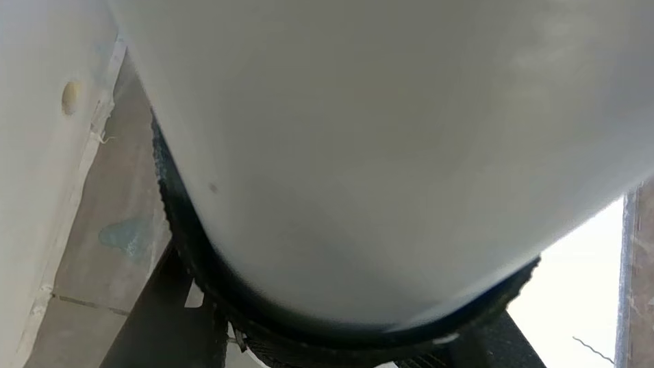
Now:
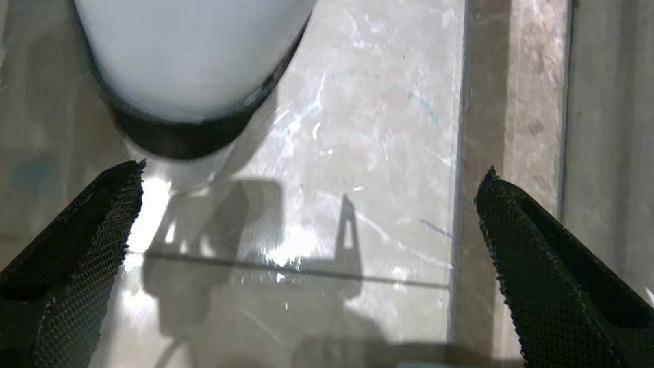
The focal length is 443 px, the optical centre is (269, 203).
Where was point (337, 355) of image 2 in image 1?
out of view
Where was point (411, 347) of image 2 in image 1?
out of view
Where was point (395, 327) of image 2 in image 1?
out of view
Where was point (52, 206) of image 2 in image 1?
[138, 273]
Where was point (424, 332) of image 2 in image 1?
out of view
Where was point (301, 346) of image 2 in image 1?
out of view
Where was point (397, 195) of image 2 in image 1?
[542, 303]
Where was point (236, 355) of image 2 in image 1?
out of view
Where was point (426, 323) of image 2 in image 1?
out of view
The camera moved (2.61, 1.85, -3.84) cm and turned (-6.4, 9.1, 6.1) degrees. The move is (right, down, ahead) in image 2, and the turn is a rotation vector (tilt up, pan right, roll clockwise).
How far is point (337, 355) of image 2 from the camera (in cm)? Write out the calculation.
Match in image 1: out of view, so can't triangulate
Estimated depth ≈ 29.0 cm
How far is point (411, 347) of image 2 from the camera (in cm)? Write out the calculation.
Match in image 1: out of view, so can't triangulate
Estimated depth ≈ 30.2 cm
